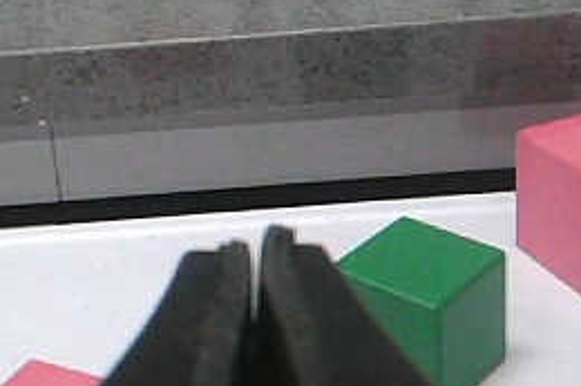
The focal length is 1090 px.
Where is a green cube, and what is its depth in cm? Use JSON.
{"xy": [430, 297], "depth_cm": 38.9}
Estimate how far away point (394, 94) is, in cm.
54.0
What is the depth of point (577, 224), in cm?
45.9
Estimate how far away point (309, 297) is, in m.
0.106
